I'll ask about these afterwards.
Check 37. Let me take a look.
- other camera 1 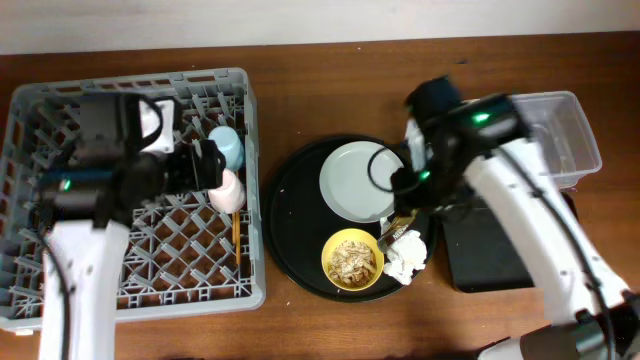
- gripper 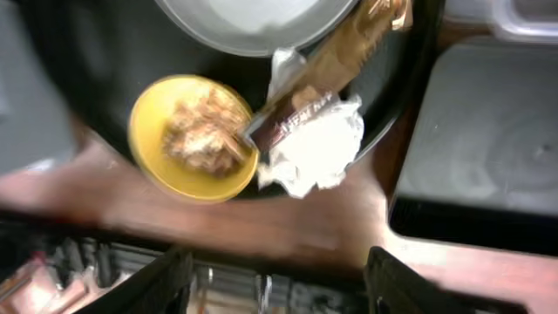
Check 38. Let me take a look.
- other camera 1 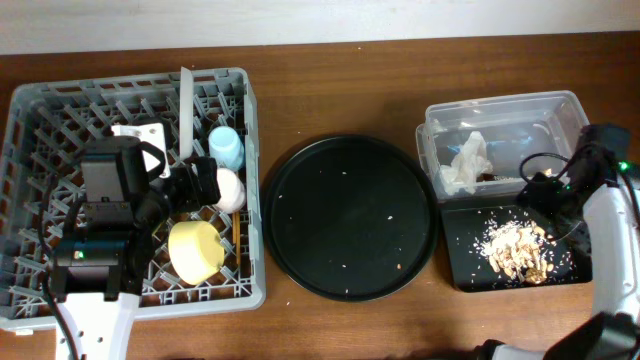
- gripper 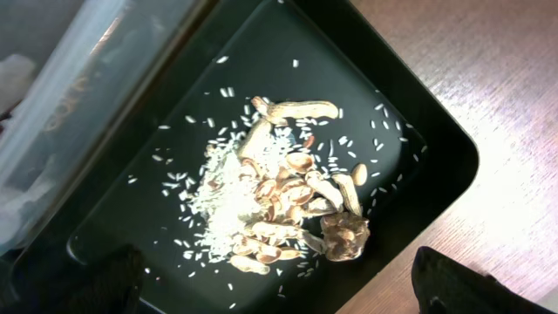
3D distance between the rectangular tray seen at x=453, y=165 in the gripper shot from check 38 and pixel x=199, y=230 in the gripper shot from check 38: 194 mm
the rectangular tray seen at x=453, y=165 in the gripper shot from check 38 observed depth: 199 mm
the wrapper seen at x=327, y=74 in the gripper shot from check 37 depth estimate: 223 mm
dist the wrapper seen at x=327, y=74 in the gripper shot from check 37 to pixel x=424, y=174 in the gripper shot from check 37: 155 mm
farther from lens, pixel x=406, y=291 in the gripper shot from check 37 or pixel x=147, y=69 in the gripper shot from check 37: pixel x=147, y=69 in the gripper shot from check 37
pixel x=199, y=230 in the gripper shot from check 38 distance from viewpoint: 221 mm
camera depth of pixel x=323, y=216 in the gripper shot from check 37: 332 mm
